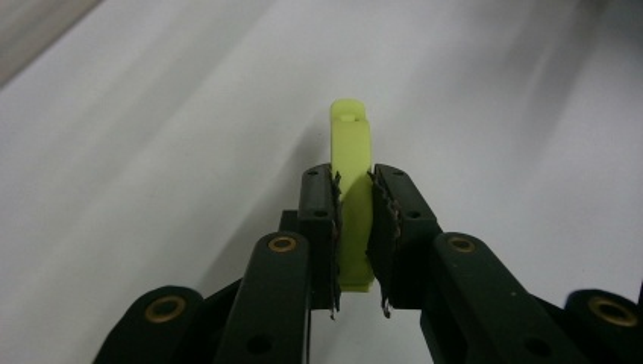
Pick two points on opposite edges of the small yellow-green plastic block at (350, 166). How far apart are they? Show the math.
Physical size ≈ 5.7 cm
Edges: (349, 99), (354, 290)
Size in the image = √((354 − 349)² + (290 − 99)²) = 191 px
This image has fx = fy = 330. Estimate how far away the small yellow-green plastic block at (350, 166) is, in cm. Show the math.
Distance = focal length × physical size / size in the image = 330 × 5.7 / 191 = 9.8 cm
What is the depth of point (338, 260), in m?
0.089
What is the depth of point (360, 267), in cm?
9.0
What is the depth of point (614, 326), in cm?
5.5
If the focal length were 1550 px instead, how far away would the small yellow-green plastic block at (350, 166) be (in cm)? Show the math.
Distance = focal length × physical size / size in the image = 1550 × 5.7 / 191 = 46.3 cm
